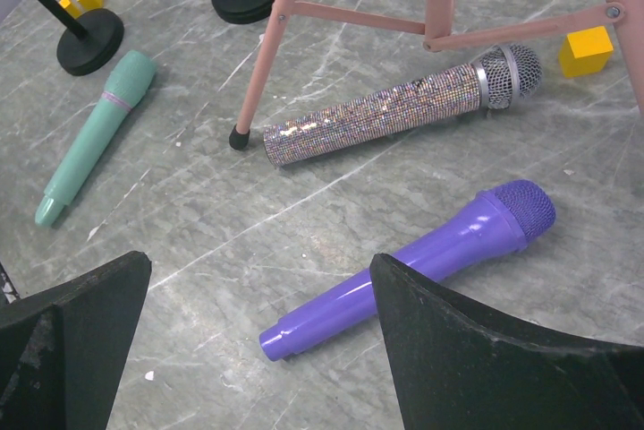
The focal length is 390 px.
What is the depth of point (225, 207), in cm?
39.3
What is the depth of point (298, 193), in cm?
37.2
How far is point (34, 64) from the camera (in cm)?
60.2
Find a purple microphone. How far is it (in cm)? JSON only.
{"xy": [505, 219], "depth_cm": 26.0}
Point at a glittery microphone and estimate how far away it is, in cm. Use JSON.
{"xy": [487, 82], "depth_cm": 30.2}
